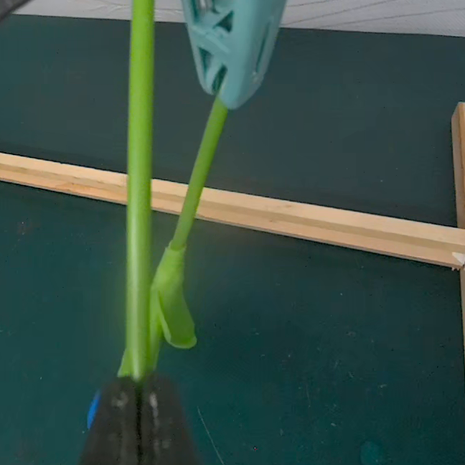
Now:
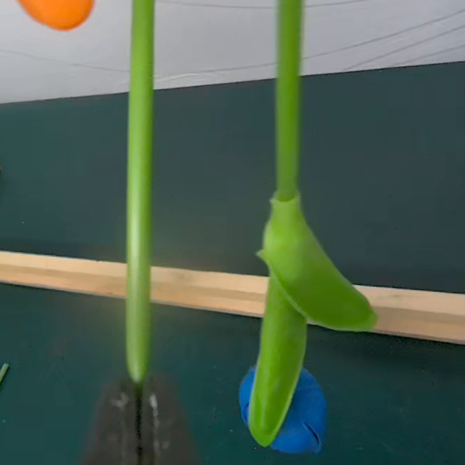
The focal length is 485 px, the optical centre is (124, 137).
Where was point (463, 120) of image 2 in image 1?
[363, 80]
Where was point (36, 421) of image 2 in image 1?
[1, 283]
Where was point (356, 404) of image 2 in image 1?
[246, 279]
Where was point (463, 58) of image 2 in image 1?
[374, 29]
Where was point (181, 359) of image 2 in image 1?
[121, 243]
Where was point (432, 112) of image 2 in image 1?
[342, 70]
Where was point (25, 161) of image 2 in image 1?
out of view
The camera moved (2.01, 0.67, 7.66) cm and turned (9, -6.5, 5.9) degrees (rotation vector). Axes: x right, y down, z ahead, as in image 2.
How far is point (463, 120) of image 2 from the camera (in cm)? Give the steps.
Same point in image 1: (363, 80)
Lens distortion: small, but non-square pixels can throw off triangulation
Depth by eye ≈ 41.2 cm
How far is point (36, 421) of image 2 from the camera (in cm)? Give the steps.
Same point in image 1: (1, 283)
Lens distortion: small, but non-square pixels can throw off triangulation
Depth by eye ≈ 38.2 cm
